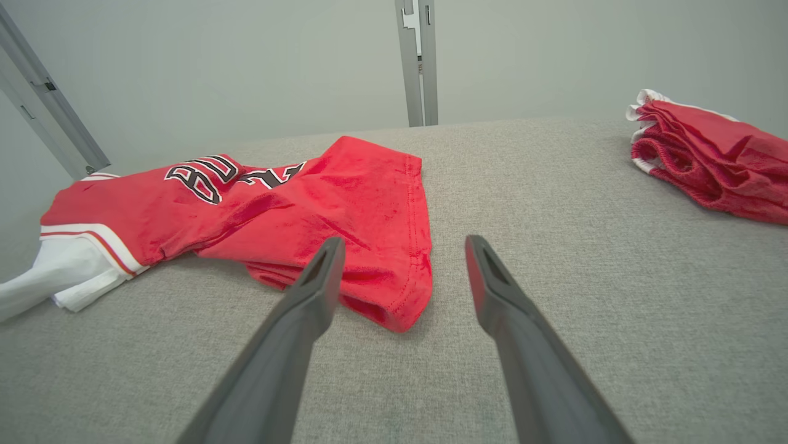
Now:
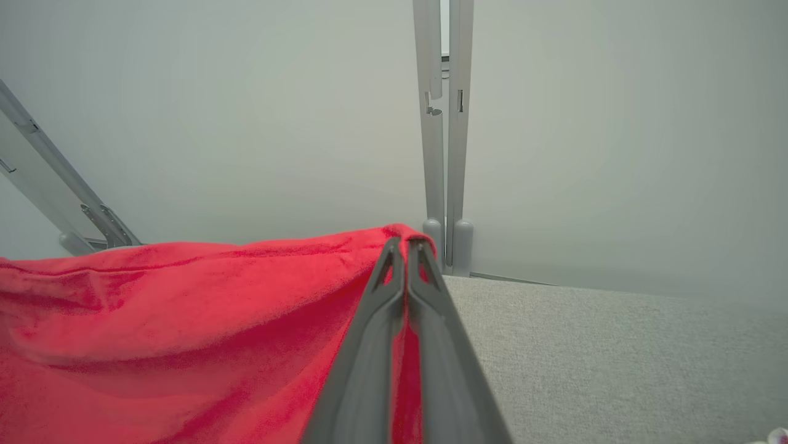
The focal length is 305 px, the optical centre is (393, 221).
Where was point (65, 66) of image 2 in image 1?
[104, 23]
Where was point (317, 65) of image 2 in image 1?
out of view
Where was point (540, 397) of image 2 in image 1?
[516, 137]
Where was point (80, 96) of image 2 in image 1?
[115, 50]
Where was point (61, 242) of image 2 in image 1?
hidden
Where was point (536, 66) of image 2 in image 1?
out of view
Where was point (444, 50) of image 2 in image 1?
out of view
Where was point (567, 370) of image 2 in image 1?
[534, 128]
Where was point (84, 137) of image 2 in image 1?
[114, 92]
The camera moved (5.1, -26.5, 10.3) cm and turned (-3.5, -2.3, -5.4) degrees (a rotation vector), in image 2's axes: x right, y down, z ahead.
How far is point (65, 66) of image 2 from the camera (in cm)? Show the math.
Match in image 1: (104, 23)
Lens distortion: too large to triangulate
Estimated depth ≈ 57.3 cm
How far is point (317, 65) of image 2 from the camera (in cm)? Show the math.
Match in image 1: out of view, so can't triangulate
Estimated depth ≈ 49.1 cm
